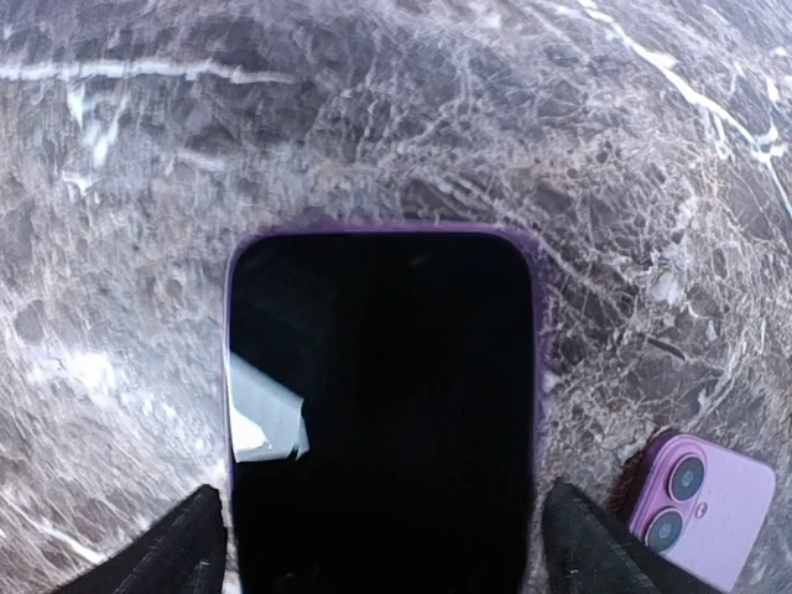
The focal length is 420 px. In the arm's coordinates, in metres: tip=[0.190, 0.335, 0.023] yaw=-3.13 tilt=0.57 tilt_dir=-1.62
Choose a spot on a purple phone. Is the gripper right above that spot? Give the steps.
Purple phone: pixel (702, 501)
Where the gripper would land: (385, 508)
Offset right in the picture ≈ 0.103 m
Offset up in the picture ≈ -0.013 m
Picture right, in the arm's axes = (cos(yaw), sin(yaw)) = (cos(-3.13), sin(-3.13)) = (-1.000, -0.012)
Picture up, in the arm's axes = (-sin(yaw), cos(yaw)) = (0.012, -1.000)
Move = offset right × picture right + offset up × picture up = 0.103 × (-1.000, -0.012) + (-0.013) × (0.012, -1.000) = (-0.103, 0.012) m
New position = tip + move = (0.190, 0.335) + (-0.103, 0.012) = (0.087, 0.347) m
Distance to move = √((-0.103)² + 0.012²) = 0.104 m
Lined up (within 0.02 m)? 0.104 ≥ 0.02, so no
